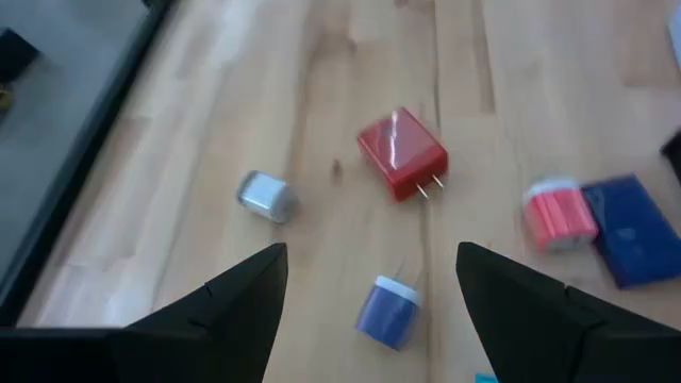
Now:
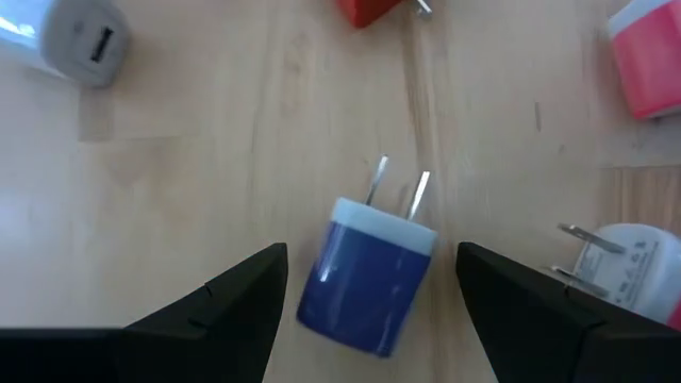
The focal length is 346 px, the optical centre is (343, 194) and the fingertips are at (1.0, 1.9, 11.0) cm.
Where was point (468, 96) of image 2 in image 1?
[452, 237]
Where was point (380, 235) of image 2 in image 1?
[396, 292]
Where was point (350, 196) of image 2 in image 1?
[385, 275]
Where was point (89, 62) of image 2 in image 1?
[281, 212]
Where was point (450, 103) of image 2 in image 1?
[442, 240]
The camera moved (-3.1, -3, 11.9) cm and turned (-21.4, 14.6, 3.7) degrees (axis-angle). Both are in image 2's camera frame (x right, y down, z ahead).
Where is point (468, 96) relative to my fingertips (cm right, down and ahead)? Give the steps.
Match in image 1: (452, 237)
Lens distortion: small
Corrected for the turn = (452, 237) rotated by (21.4, -14.6, -3.7) degrees = (359, 102)
Shift in x = 359 - 468 = -109 px
Pixels from centre = 359 - 343 = 16 px
Depth = (focal length * move right - pixels from centre * move ahead) / shift = (346 * (-3.1) - 16 * 11.9) / (-109) = (-1072.6 - 190.4) / (-109) = -1263 / (-109) = 11.6 cm
Right of the camera = (x - centre x) * depth / focal length = (468 - 343) * 11.6 / 346 = 4.2 cm
Down from the camera = (y - centre y) * depth / focal length = (96 - 194) * 11.6 / 346 = -3.3 cm
Offset = (right, down, depth) - fingertips = (4.2, -3.3, 11.6) - (1.0, 1.9, 11.0) = (3.2, -5.2, 0.6) cm
Would the fingertips close on that exact spot? no
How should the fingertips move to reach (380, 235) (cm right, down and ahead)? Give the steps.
Match in image 1: (396, 292)
Lens distortion: small
Corrected for the turn = (396, 292) rotated by (21.4, -14.6, -3.7) degrees = (308, 159)
Shift in y = 159 - 235 = -76 px
Pixels from centre = 159 - 194 = -35 px
Depth = (focal length * move down - pixels from centre * move ahead) / shift = (346 * (-3) - (-35) * 11.9) / (-76) = (-1038 - (-416.5)) / (-76) = -621.5 / (-76) = 8.2 cm
Right of the camera = (x - centre x) * depth / focal length = (380 - 343) * 8.2 / 346 = 0.9 cm
Down from the camera = (y - centre y) * depth / focal length = (235 - 194) * 8.2 / 346 = 1.0 cm
Offset = (right, down, depth) - fingertips = (0.9, 1.0, 8.2) - (1.0, 1.9, 11.0) = (-0.1, -0.9, -2.8) cm
Would the fingertips close on that exact spot? no
